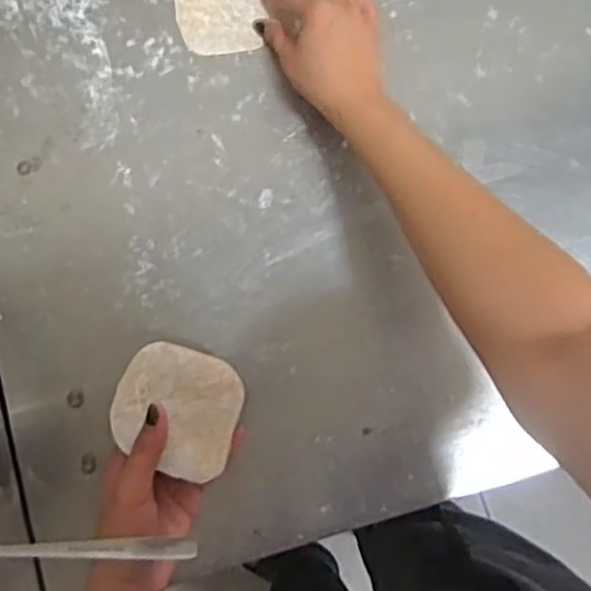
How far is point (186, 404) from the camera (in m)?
0.463
